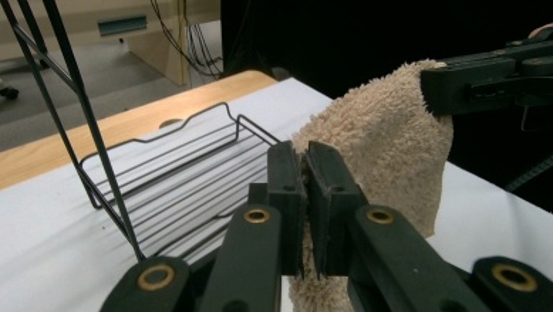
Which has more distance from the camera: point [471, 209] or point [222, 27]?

Point [222, 27], it's more distant.

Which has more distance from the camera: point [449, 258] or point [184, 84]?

Point [184, 84], it's more distant.

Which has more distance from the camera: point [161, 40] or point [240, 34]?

Point [161, 40], it's more distant.

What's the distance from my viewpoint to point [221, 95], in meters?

Roughly 0.56 metres.

